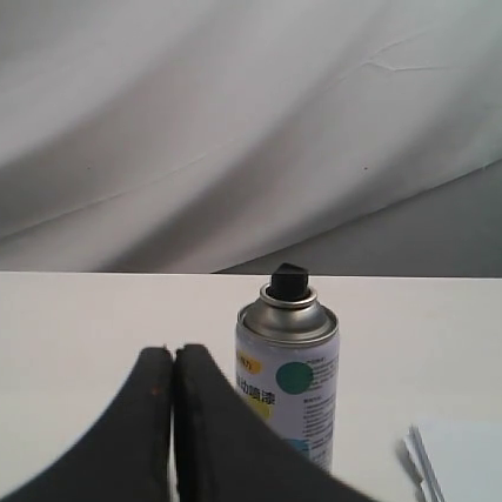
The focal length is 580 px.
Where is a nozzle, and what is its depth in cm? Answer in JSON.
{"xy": [288, 281], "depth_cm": 30.9}
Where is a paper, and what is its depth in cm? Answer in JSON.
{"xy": [488, 495], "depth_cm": 37.0}
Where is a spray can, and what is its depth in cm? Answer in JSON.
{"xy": [288, 376], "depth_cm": 29.3}
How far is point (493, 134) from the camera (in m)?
0.865
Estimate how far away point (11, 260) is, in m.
1.006
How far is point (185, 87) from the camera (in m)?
0.860
